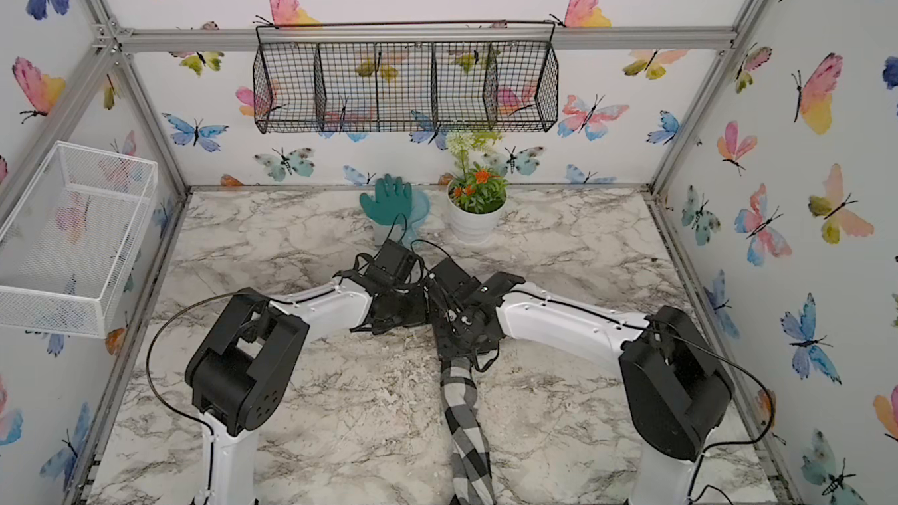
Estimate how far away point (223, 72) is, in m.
1.03
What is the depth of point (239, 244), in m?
1.13
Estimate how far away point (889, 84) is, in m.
0.68
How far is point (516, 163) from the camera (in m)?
1.24
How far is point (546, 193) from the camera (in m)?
1.23
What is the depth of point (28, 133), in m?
0.77
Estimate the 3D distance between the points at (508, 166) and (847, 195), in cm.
64.1
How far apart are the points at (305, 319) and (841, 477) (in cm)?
84.5
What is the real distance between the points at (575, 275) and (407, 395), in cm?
44.8
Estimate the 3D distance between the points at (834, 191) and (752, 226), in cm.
18.9
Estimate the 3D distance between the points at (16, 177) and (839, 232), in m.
1.20
